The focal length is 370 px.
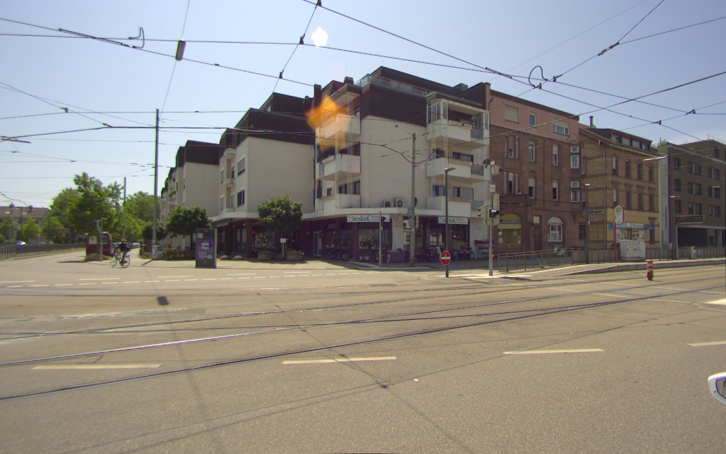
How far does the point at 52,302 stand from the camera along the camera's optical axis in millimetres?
8671

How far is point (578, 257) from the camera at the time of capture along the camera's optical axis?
22.8 metres

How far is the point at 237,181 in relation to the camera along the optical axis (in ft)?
113

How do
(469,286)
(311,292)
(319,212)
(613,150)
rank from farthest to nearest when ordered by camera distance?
(613,150) → (319,212) → (469,286) → (311,292)

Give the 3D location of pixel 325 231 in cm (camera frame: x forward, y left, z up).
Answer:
(3208, 345, -13)

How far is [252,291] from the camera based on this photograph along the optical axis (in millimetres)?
10826

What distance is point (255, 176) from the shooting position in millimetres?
32161

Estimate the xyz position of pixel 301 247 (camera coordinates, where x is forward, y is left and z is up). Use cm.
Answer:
(3426, 587, -157)

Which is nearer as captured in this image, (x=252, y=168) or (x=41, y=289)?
(x=41, y=289)

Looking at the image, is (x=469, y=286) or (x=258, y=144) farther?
(x=258, y=144)

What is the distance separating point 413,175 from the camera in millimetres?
28467

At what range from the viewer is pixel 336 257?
2819 centimetres

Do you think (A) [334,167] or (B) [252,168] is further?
(B) [252,168]

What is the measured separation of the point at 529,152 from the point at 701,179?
4235 centimetres

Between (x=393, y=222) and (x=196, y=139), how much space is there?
2792 cm

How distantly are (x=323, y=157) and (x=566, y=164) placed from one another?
26.9 m

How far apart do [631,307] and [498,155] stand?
27.3 metres

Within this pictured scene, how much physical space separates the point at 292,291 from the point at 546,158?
34.4m

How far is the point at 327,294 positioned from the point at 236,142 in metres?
29.1

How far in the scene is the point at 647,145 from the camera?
5579 centimetres

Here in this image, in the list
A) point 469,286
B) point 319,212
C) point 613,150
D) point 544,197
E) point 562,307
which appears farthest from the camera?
point 613,150

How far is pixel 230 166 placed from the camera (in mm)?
37627

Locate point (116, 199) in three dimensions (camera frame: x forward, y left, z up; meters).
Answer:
(48.11, 32.20, 3.76)
